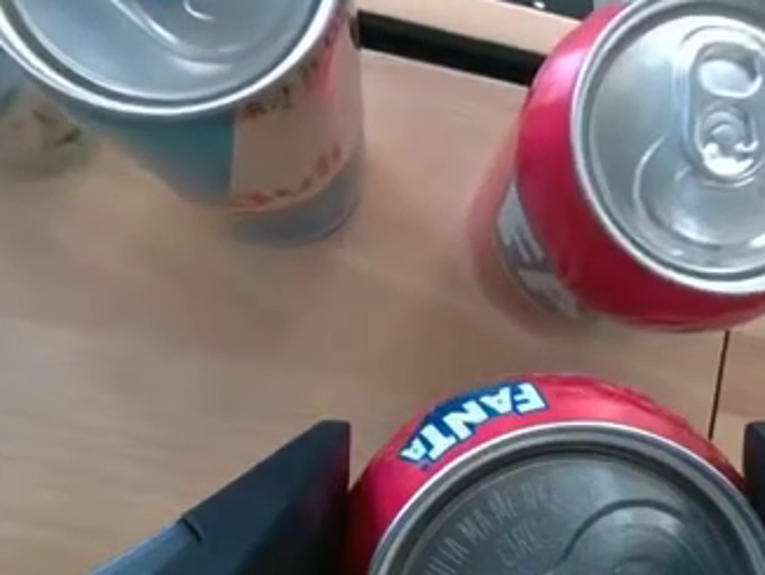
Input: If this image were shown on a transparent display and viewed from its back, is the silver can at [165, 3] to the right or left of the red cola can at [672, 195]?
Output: right
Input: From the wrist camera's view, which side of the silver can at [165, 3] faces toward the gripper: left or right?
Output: right
